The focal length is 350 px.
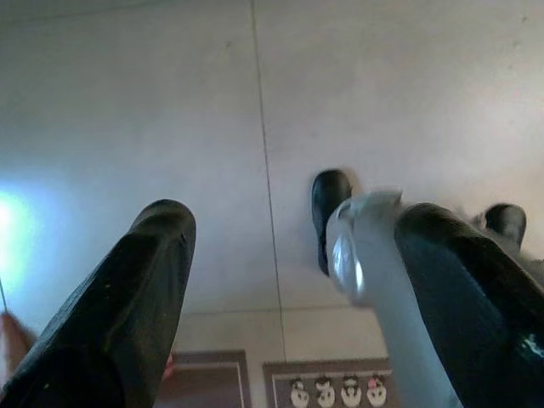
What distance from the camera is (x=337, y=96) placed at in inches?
23.78

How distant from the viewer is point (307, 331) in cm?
67.3

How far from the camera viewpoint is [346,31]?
1.927ft

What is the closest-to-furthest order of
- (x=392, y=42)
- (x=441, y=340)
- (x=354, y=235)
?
(x=441, y=340), (x=354, y=235), (x=392, y=42)

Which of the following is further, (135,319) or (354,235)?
(354,235)

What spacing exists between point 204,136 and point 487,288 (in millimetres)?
609

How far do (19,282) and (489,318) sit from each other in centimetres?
89.2

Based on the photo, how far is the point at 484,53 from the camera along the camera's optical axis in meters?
0.574

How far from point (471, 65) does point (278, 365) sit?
0.654 meters

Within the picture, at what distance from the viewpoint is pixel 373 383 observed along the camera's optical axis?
0.673m

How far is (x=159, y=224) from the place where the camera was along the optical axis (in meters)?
0.085

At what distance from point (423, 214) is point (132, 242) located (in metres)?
0.074

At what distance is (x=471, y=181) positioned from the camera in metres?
0.612

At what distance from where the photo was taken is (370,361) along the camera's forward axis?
0.673 metres

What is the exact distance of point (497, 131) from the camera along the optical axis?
590 mm

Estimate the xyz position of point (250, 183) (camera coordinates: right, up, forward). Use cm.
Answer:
(-4.4, 3.7, 63.6)

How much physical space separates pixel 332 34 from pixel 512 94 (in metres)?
0.321

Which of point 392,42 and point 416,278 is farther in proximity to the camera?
point 392,42

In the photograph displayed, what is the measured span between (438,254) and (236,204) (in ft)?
1.899

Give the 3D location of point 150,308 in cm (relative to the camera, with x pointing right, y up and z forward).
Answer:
(-2.4, -2.0, 6.5)

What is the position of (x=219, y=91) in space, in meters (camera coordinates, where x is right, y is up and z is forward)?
(-0.099, 0.202, 0.620)

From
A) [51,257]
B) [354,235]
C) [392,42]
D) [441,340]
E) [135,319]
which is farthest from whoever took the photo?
[51,257]

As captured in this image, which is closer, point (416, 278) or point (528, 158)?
point (416, 278)
